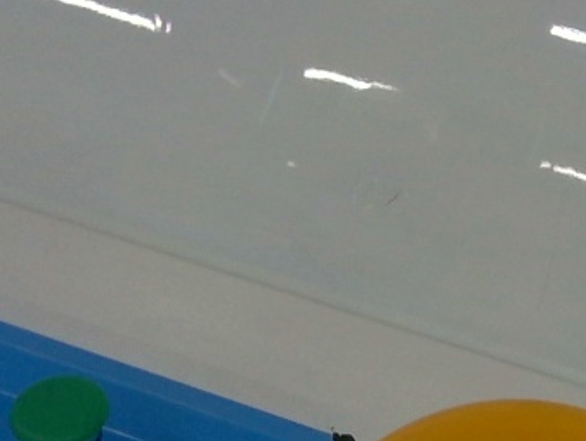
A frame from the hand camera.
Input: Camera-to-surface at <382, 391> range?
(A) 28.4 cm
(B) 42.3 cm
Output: (B)
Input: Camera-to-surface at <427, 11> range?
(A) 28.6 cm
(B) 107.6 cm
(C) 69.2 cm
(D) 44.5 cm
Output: (D)
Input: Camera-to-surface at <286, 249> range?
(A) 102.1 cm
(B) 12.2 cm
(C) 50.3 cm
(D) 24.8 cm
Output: (C)
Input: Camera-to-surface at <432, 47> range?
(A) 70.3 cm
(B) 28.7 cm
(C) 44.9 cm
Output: (C)
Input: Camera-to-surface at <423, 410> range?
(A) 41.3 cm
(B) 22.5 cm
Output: (A)
